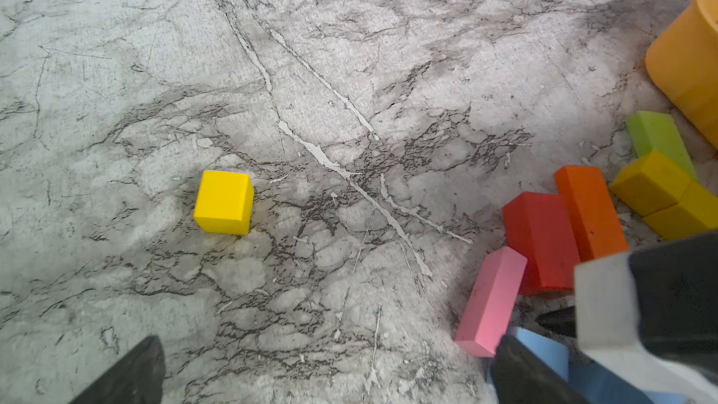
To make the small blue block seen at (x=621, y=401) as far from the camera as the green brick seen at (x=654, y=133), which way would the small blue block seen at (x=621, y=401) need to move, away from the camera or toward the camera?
Away from the camera
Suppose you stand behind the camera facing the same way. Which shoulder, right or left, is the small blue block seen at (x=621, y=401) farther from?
Left
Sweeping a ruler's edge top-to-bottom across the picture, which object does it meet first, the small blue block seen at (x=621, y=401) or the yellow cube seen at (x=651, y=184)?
The yellow cube
